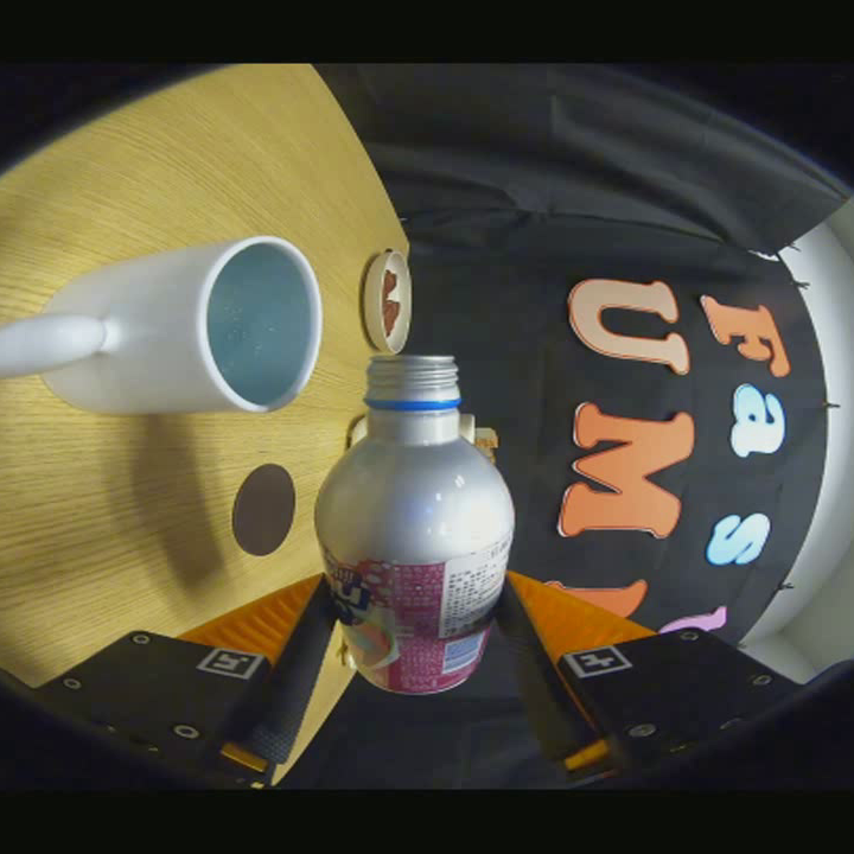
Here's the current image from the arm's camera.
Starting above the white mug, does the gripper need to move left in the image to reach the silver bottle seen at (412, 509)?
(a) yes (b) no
(b) no

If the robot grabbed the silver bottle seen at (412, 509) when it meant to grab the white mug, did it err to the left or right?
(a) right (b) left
(a) right

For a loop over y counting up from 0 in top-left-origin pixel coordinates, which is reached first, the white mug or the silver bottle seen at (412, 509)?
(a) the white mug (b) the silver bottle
(a) the white mug

